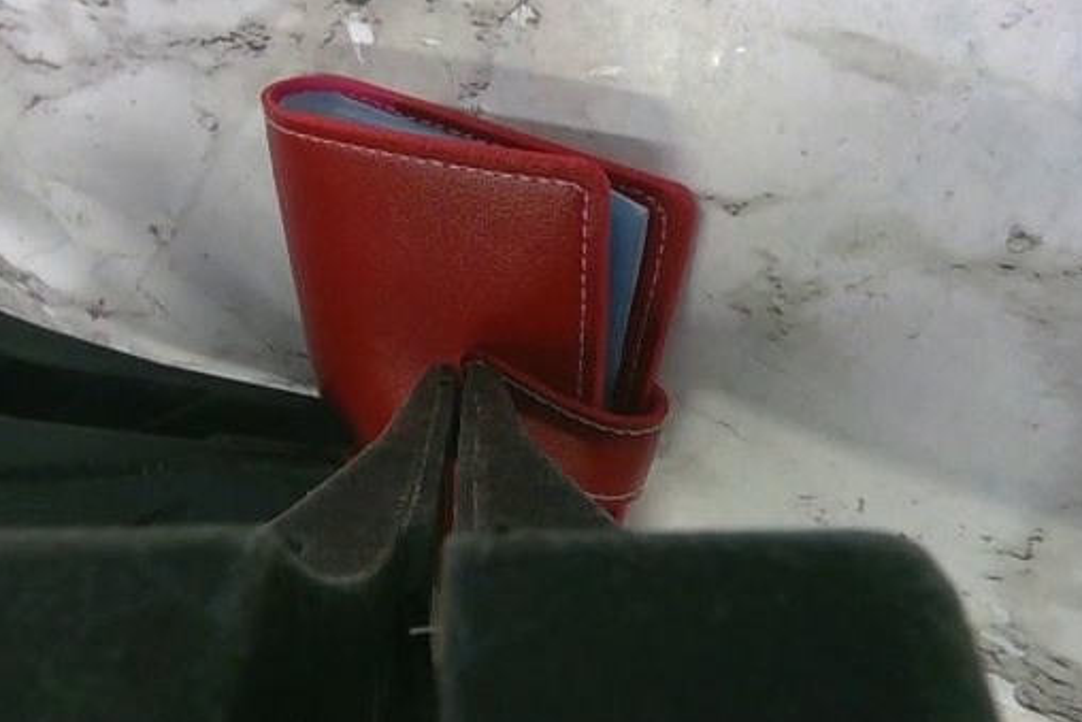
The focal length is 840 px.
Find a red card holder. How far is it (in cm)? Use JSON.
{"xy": [448, 243], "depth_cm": 14.0}
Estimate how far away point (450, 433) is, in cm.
11.1
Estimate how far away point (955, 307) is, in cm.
12.0
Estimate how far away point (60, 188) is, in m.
0.234
